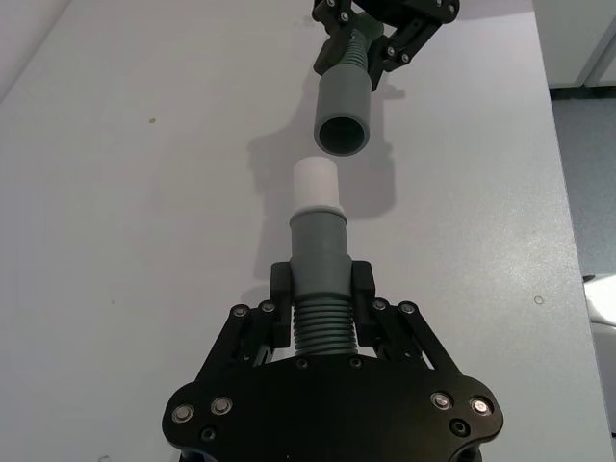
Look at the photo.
point (109, 38) range from camera ... 15 inches
point (251, 241) depth (from camera) ... 10 inches
depth at point (304, 192) ... 7 inches
proximity winner point (343, 339) vs point (372, 386) ... point (372, 386)
point (94, 69) depth from viewpoint ... 14 inches
straight-line distance point (251, 241) to point (372, 386) ... 6 inches
point (109, 38)–point (331, 86) distance ... 13 inches
point (331, 86) depth ... 7 inches
